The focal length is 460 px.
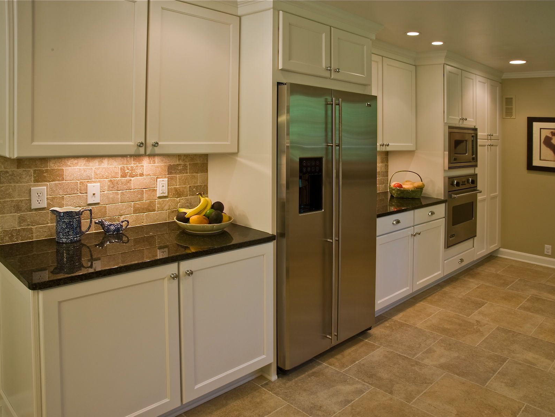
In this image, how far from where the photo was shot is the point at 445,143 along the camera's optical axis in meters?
4.29

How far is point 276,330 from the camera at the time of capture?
2.76 metres

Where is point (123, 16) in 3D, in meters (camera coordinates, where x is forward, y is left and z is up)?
(2.26, 0.76, 0.94)

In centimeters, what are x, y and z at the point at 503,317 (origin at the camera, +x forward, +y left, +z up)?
(375, -187, -90)

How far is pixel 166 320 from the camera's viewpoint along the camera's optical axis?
2213 millimetres

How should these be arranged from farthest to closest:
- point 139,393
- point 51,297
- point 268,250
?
point 268,250
point 139,393
point 51,297

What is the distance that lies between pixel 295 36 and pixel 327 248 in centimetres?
130

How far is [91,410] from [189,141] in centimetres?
142

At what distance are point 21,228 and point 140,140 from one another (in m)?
0.75

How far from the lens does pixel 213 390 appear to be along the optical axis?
2.49 meters

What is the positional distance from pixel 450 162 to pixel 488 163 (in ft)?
3.51

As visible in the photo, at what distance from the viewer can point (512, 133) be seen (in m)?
5.39

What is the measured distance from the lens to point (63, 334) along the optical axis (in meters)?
1.89

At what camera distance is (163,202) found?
2.91 meters

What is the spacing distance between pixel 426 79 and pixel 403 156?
30.3 inches

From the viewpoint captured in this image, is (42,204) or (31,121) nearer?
(31,121)

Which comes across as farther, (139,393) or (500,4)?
(500,4)

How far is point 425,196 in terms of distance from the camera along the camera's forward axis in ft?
14.6

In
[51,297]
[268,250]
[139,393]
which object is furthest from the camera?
[268,250]

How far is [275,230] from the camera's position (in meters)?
2.68

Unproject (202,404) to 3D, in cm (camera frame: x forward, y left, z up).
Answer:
(252, 41, -108)

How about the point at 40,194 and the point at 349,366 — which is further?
the point at 349,366

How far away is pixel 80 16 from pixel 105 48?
0.56ft
